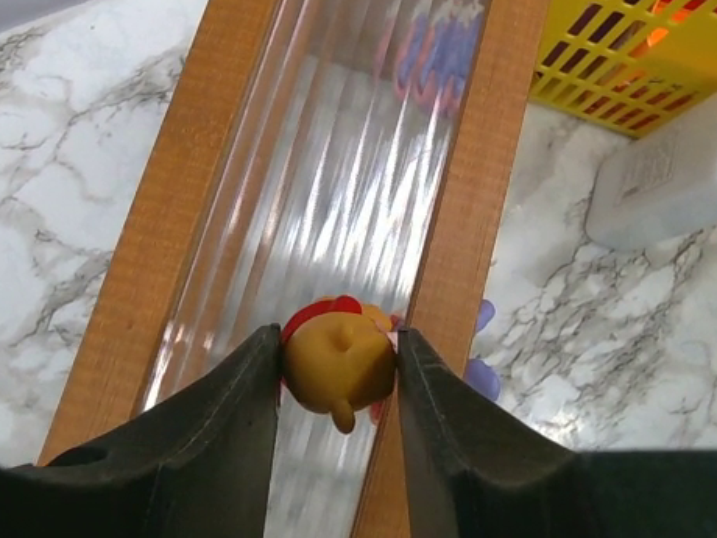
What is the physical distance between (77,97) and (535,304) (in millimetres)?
395

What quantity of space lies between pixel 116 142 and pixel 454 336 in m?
0.373

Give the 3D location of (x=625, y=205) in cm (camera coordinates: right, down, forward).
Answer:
(20.2, -4.8, 45.6)

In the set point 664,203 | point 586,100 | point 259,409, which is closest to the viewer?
point 259,409

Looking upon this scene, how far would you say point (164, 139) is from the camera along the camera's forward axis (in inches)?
6.88

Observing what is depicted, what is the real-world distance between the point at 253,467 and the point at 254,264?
0.259 ft

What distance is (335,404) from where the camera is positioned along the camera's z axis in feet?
0.445

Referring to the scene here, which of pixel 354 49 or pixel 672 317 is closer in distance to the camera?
pixel 354 49

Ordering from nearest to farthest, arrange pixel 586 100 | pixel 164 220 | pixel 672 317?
pixel 164 220
pixel 586 100
pixel 672 317

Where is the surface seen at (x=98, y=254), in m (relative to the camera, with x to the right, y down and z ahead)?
(-0.190, -0.010, 0.448)

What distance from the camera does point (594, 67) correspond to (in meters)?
0.436

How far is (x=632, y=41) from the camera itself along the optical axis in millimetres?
391

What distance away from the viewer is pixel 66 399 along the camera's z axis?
0.160 metres

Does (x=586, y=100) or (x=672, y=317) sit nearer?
(x=586, y=100)

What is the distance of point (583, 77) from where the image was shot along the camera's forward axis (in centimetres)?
45.2

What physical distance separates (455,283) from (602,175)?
38.7 cm

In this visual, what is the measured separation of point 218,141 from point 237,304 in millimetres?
48

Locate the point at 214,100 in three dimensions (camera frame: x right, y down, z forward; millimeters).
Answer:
(-42, -49, 179)

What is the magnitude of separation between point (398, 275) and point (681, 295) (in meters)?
0.431

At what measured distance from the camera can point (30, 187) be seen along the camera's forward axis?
448mm

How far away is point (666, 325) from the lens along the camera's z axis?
1.686 ft

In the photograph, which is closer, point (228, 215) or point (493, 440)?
point (493, 440)

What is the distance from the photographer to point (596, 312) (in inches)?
19.89
